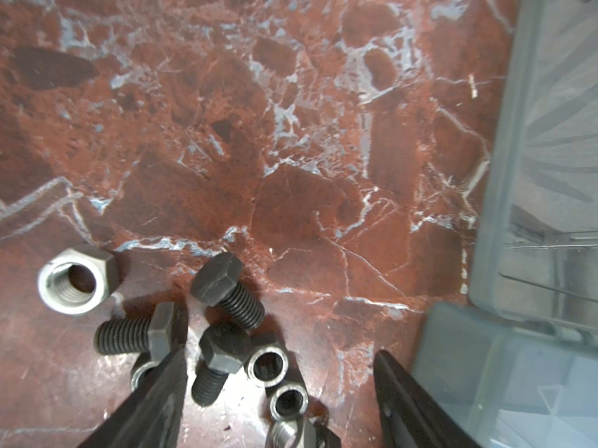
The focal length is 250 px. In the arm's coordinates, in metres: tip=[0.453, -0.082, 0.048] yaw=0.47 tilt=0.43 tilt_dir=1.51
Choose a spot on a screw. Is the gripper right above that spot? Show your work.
Screw: pixel (218, 288)
Where the gripper would land: (263, 319)
Offset right in the image ≈ -0.022 m
Offset up in the image ≈ 0.025 m
Image right, in the arm's axes = (cos(yaw), sin(yaw)) = (cos(0.47), sin(0.47)) = (0.892, 0.453)
Image up, in the arm's axes = (-sin(yaw), cos(yaw)) = (-0.453, 0.892)
Move = offset right · image right + offset up · image up = -0.022 · (0.892, 0.453) + 0.025 · (-0.453, 0.892) = (-0.031, 0.012) m
Goal = tip + move = (0.453, -0.082) + (-0.031, 0.012) = (0.422, -0.070) m
Length of the move = √((-0.031)² + 0.012²) = 0.033 m
Lined up (within 0.02 m)? 0.033 ≥ 0.02, so no
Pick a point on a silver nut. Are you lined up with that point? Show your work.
Silver nut: pixel (61, 296)
Where the gripper would land: (263, 319)
Offset right in the image ≈ -0.084 m
Offset up in the image ≈ 0.022 m
Image right, in the arm's axes = (cos(yaw), sin(yaw)) = (cos(0.47), sin(0.47)) = (0.892, 0.453)
Image up, in the arm's axes = (-sin(yaw), cos(yaw)) = (-0.453, 0.892)
Move = offset right · image right + offset up · image up = -0.084 · (0.892, 0.453) + 0.022 · (-0.453, 0.892) = (-0.085, -0.018) m
Goal = tip + move = (0.453, -0.082) + (-0.085, -0.018) = (0.368, -0.100) m
Length of the move = √((-0.085)² + (-0.018)²) = 0.087 m
Lined up (within 0.02 m)? 0.087 ≥ 0.02, so no
